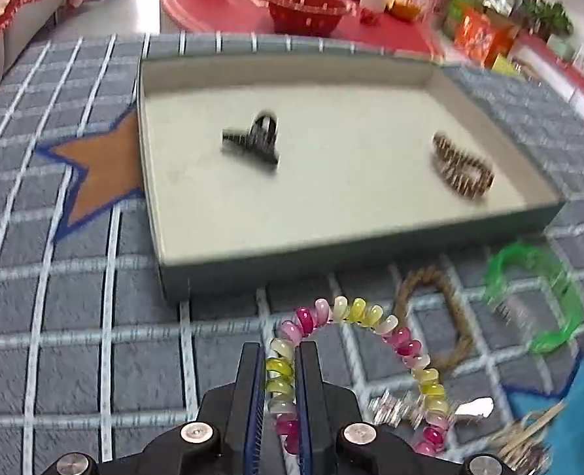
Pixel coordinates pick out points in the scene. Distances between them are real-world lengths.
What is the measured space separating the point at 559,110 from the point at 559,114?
0.018 m

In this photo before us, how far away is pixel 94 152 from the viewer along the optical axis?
25.7cm

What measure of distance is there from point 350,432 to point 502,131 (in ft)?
1.059

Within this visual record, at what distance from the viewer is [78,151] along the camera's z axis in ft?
0.841

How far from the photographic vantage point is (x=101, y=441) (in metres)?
0.143

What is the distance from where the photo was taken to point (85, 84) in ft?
1.037

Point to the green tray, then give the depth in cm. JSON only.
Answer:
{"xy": [343, 256], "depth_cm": 20.6}

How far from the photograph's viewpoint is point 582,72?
1.623 m

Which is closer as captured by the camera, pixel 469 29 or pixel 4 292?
pixel 4 292

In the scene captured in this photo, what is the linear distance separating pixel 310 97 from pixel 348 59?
60 mm

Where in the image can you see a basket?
(310, 7)

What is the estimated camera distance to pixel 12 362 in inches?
6.13

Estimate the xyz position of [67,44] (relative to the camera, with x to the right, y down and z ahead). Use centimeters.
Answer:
(-25.1, -22.1, 36.7)

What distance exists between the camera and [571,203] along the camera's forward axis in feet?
1.049

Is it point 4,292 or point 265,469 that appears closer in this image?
point 265,469

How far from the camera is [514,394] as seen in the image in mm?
187

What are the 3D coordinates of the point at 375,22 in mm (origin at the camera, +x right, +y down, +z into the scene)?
(205, -522, 868)

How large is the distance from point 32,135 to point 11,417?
219 millimetres

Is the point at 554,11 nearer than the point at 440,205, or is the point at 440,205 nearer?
the point at 440,205
